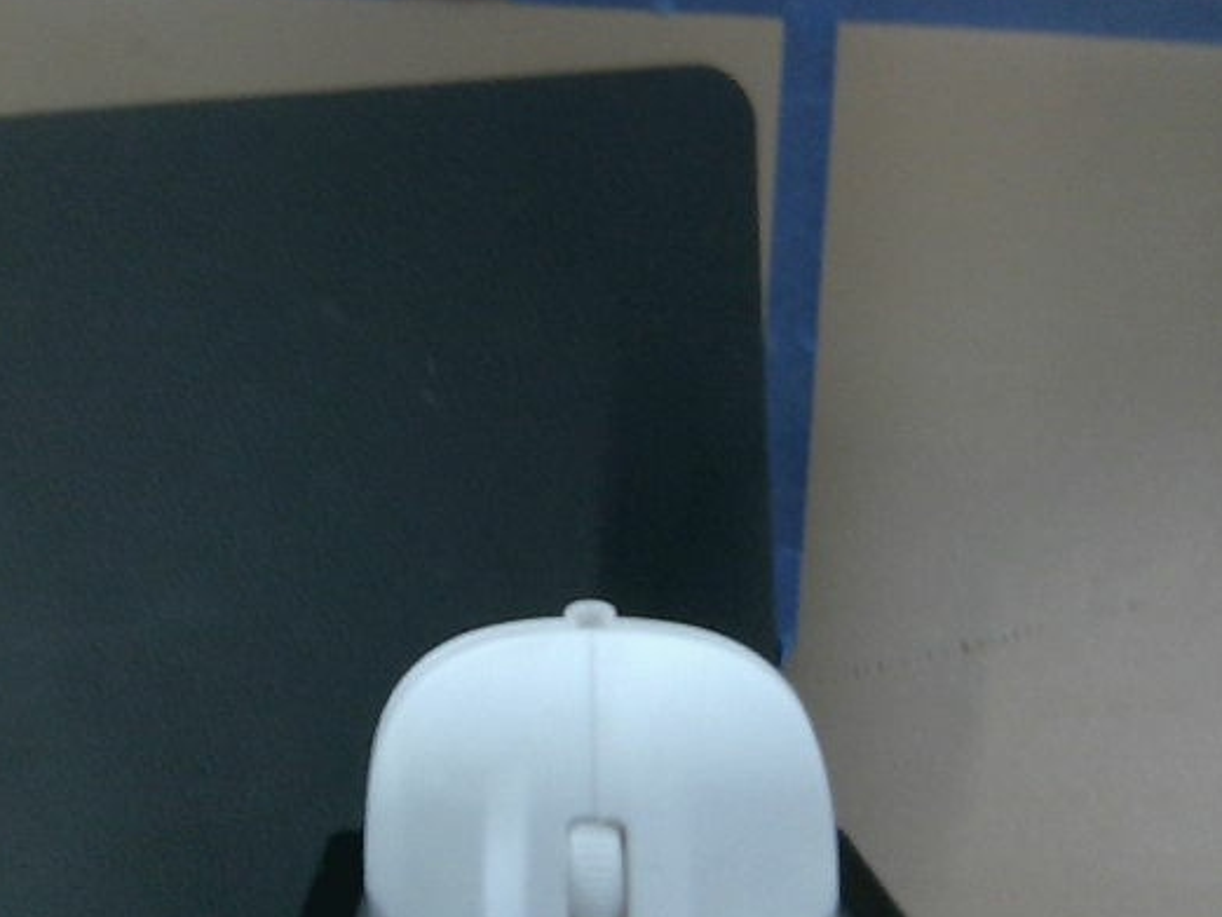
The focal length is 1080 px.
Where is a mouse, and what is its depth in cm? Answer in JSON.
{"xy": [601, 838], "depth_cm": 12.6}
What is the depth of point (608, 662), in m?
0.127
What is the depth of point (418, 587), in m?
0.209
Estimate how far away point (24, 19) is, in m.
0.192
